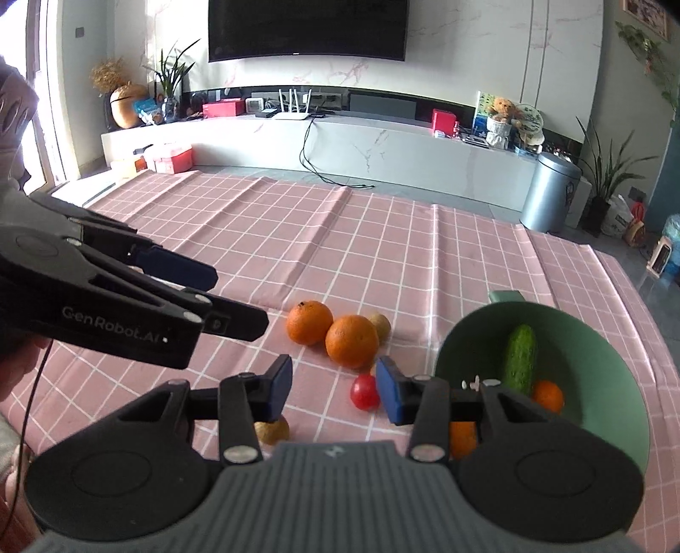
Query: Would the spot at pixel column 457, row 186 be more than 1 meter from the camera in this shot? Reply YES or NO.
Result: YES
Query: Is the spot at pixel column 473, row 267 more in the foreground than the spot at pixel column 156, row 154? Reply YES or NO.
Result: YES
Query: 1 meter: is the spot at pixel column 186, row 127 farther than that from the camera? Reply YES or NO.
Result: YES
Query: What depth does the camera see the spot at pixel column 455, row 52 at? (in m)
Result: Looks like 1.3 meters.
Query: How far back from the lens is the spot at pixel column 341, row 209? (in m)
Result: That's 0.5 meters.
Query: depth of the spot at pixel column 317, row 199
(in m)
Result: Roughly 0.5 meters from the viewpoint.
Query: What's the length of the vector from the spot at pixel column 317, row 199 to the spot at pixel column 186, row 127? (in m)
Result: Estimated: 1.7 meters.
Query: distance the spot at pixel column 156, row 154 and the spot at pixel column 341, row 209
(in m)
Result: ~1.8 meters
